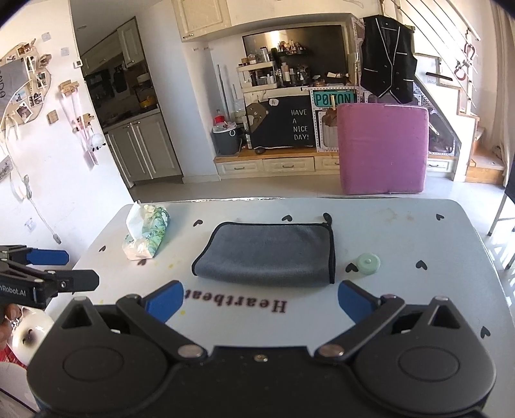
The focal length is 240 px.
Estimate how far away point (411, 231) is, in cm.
51.1
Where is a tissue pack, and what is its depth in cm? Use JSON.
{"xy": [147, 221], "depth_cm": 62.8}
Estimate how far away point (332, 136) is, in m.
1.956
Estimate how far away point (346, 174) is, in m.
1.834
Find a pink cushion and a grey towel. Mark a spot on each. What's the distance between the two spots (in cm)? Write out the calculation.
Pink cushion: at (383, 141), depth: about 162.0 cm
Grey towel: at (265, 254), depth: about 53.4 cm
Difference across the image: about 117.1 cm
Depth difference = 162.0 - 53.4 = 108.6 cm
Total distance = sqrt(difference across the image^2 + depth difference^2) = sqrt(117.1^2 + 108.6^2) = 159.7 cm
